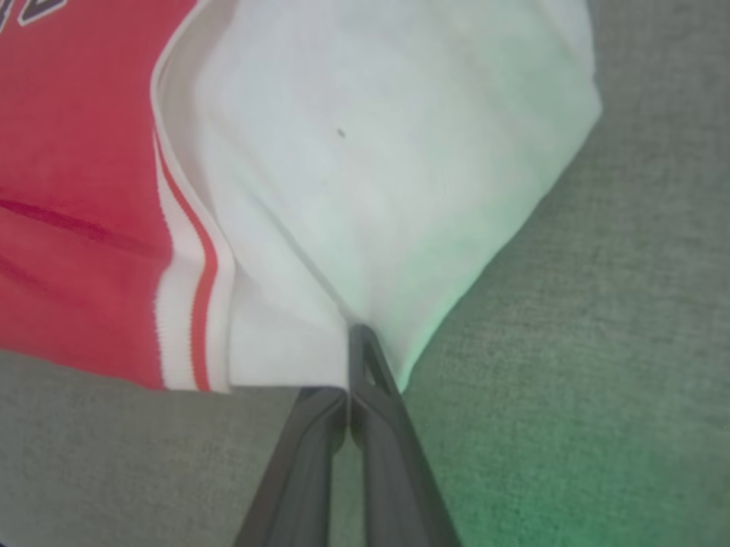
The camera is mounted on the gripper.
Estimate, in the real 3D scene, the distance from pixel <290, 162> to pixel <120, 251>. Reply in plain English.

About 6.6cm.

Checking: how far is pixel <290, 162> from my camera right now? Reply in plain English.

It's about 11.7cm away.

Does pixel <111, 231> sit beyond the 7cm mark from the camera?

Yep.

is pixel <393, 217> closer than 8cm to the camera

Nope.

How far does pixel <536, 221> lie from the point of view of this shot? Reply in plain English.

It's 11.2cm away.

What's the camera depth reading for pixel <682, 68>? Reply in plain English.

That's 11.3cm.

